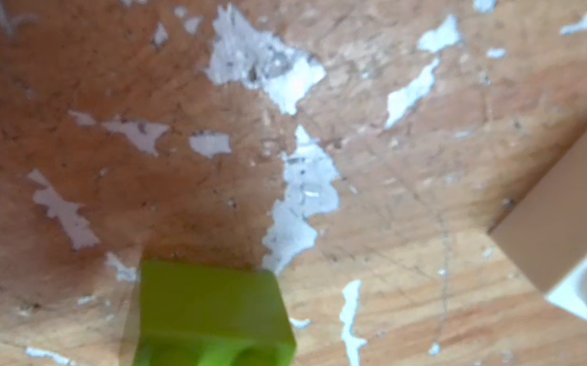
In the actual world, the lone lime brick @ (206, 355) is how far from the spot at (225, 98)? roughly 4.6 cm
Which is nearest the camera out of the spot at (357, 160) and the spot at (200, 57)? the spot at (200, 57)
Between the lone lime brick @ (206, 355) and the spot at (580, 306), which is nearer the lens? the lone lime brick @ (206, 355)
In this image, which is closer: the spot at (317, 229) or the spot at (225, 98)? the spot at (225, 98)
